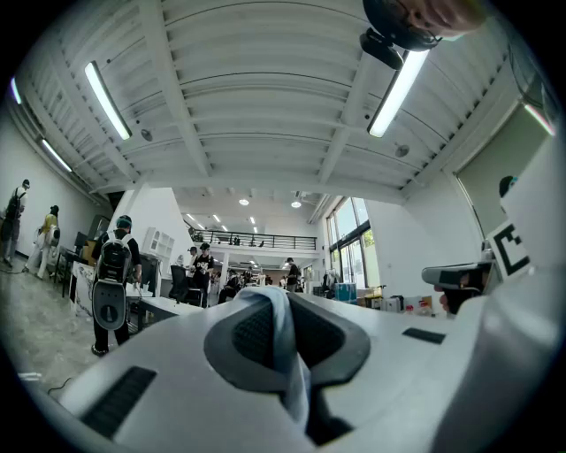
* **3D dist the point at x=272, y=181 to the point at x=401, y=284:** 3.43 m
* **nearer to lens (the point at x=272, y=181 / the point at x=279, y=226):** the point at x=272, y=181
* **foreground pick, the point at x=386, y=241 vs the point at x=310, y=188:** the point at x=310, y=188
